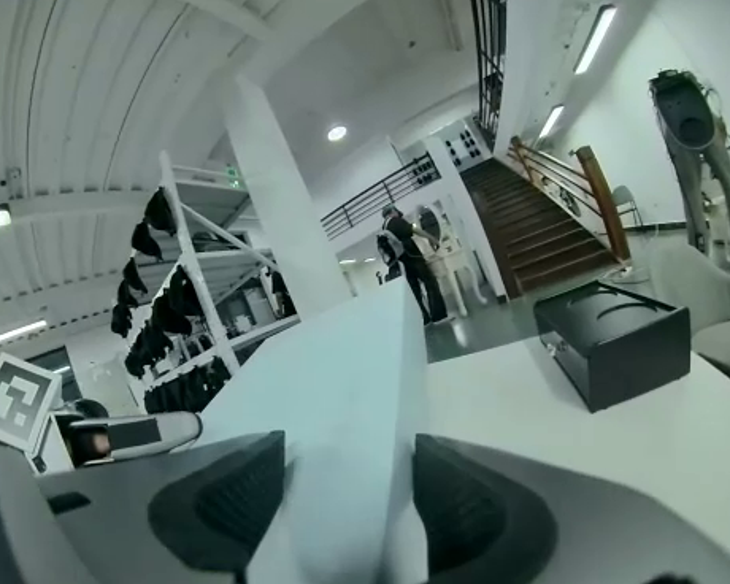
am i right that the surface at [278, 248] is further from camera than the surface at [419, 121]
Reply YES or NO.
NO

am i right that the surface at [483, 119] is further from camera than the surface at [457, 129]
Reply YES or NO.
NO

am i right that the surface at [543, 359] is further from camera than the surface at [497, 341]
Reply YES or NO.
NO

Taking depth into account, what's the distance between the surface at [278, 248] and the surface at [570, 327]?
approx 1.26 metres

Give me the range from the camera to the surface at [570, 327].
It's about 0.28 metres away.

How far is the surface at [543, 359] located from the surface at [419, 121]?
That's roughly 8.16 metres.

How far from the surface at [457, 129] is the surface at [497, 341]?
That's roughly 7.40 metres.

